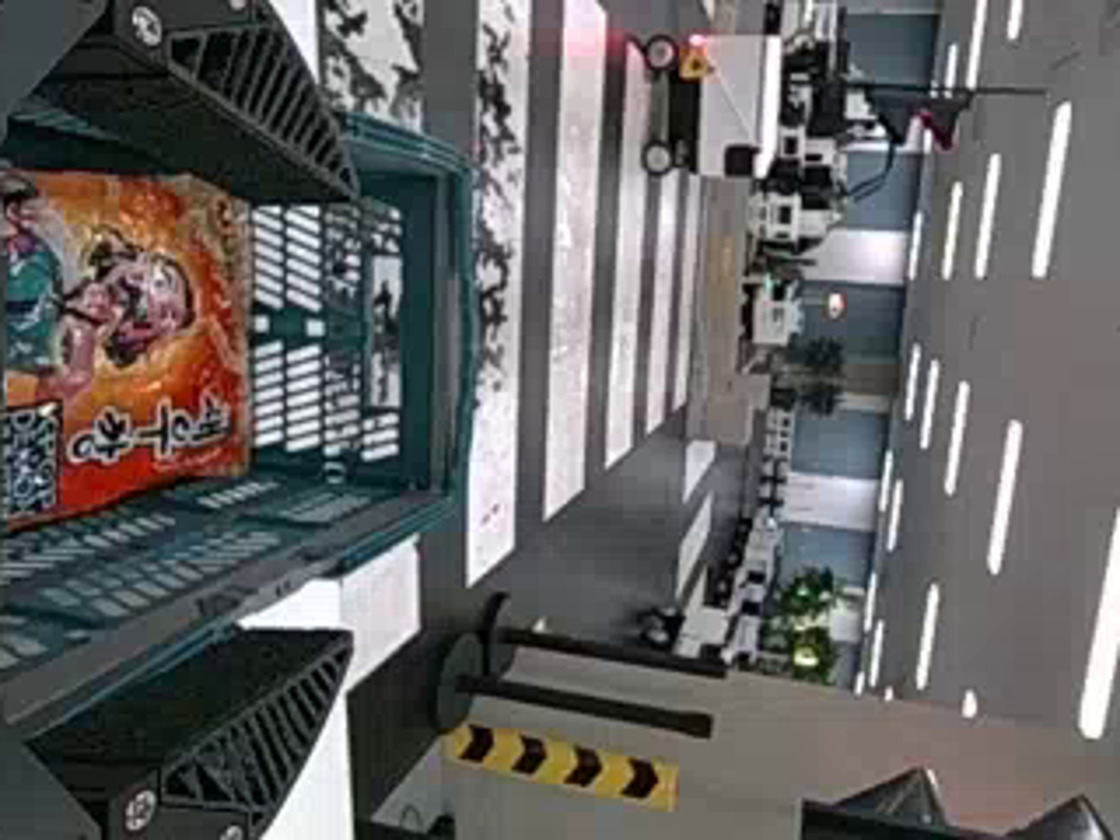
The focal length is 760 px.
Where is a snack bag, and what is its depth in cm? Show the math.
Location: (124, 246)
Edges: (122, 178), (126, 493)
Size in the image = √((126 − 122)² + (493 − 178)²) = 315 px
Real size ≈ 14.7 cm
Distance = focal length × real size ÷ size in the image = 760 × 14.7 ÷ 315 = 35.5 cm
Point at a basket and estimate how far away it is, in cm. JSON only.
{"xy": [127, 582], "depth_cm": 29.3}
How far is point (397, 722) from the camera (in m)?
2.236
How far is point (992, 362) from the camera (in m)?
6.992
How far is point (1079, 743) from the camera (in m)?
2.739
